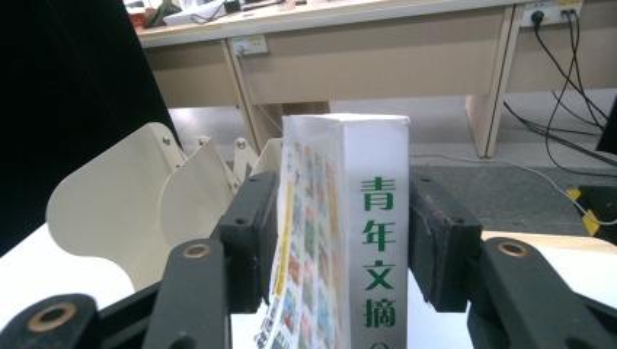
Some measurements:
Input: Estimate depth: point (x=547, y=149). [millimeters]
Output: 1521
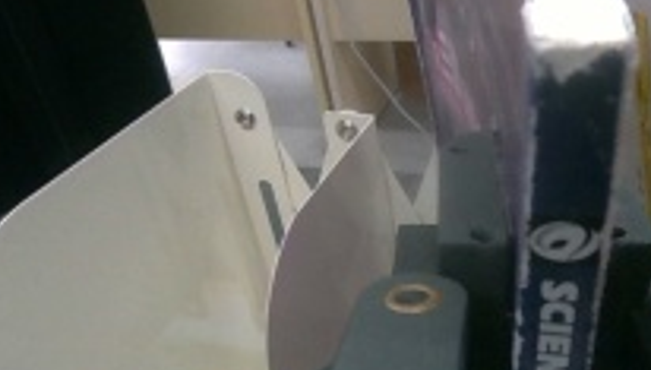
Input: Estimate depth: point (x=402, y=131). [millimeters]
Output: 1872
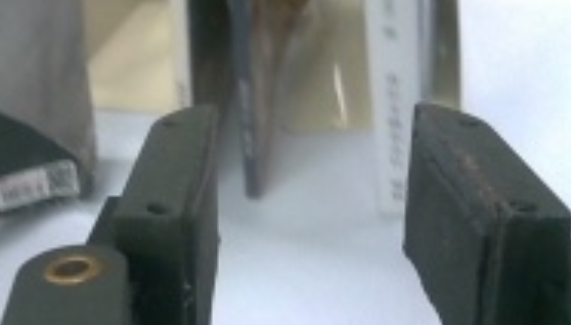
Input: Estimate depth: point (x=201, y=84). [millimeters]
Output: 269
